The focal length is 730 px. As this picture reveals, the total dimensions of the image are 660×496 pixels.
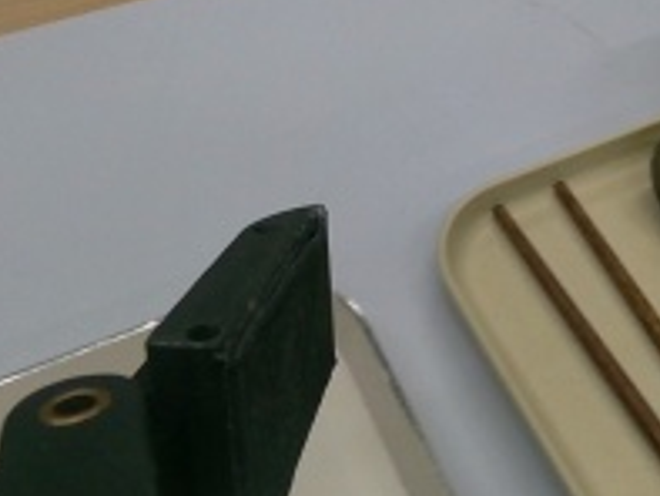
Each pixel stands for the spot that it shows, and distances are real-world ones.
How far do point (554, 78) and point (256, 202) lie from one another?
13.6 cm

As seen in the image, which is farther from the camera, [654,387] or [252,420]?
[654,387]

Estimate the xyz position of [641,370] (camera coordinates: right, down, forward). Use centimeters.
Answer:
(9.2, 3.7, 20.5)

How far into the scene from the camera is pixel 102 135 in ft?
1.04

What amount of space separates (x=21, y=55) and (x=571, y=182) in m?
0.26

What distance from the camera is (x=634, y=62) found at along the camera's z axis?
29.8 centimetres

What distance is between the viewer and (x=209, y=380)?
0.235 feet

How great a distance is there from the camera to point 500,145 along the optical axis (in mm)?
279

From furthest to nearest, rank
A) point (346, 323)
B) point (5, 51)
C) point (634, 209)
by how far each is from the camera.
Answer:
point (5, 51), point (634, 209), point (346, 323)

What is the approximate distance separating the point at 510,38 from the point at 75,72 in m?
0.20

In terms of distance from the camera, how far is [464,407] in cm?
21.1

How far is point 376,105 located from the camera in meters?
0.30

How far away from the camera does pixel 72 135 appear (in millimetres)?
319

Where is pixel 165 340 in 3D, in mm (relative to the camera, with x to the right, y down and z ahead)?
(-15, 9, 73)

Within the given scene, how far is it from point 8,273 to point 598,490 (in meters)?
0.21

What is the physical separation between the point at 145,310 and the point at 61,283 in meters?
0.03

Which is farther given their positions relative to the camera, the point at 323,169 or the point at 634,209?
the point at 323,169

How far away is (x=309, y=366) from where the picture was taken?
0.09 m

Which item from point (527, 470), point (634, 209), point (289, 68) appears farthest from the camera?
point (289, 68)

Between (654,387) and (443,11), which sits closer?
(654,387)

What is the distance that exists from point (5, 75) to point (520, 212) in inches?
9.53

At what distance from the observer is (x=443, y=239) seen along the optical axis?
236 millimetres

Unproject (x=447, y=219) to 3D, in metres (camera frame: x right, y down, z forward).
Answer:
(0.039, -0.010, 0.241)
